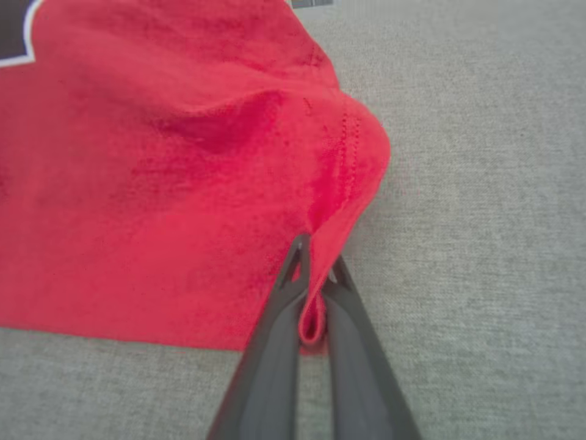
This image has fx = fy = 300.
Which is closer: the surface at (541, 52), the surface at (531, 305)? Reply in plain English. Comparing the surface at (541, 52) and the surface at (531, 305), the smaller distance from the camera belongs to the surface at (531, 305).
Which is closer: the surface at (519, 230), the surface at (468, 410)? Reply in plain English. Comparing the surface at (519, 230) and the surface at (468, 410), the smaller distance from the camera belongs to the surface at (468, 410).
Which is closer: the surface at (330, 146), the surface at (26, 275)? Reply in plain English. Comparing the surface at (330, 146) and the surface at (26, 275), the smaller distance from the camera belongs to the surface at (330, 146).
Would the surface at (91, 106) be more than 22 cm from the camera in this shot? no
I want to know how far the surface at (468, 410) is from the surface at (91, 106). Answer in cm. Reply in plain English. The real-world distance between the surface at (468, 410) and the surface at (91, 106) is approximately 17.6 cm.
